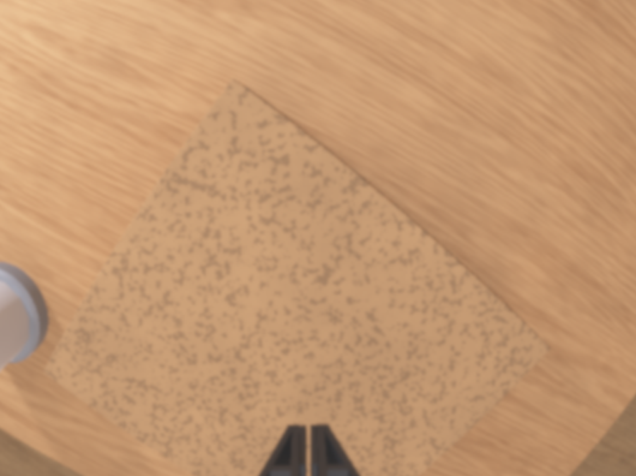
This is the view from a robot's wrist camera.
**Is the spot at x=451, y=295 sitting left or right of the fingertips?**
right

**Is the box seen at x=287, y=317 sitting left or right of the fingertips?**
left

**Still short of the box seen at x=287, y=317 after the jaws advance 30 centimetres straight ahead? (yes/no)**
No.

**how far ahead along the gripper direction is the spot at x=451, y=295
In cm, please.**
13.6

